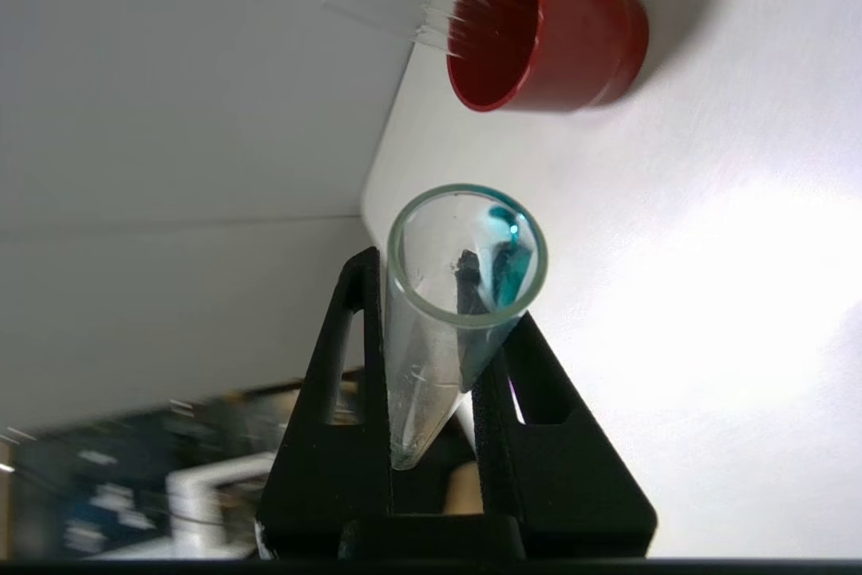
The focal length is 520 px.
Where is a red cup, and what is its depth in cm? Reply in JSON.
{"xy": [550, 53], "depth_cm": 26.1}
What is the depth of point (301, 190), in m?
0.622
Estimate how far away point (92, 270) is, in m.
0.587
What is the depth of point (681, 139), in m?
0.289
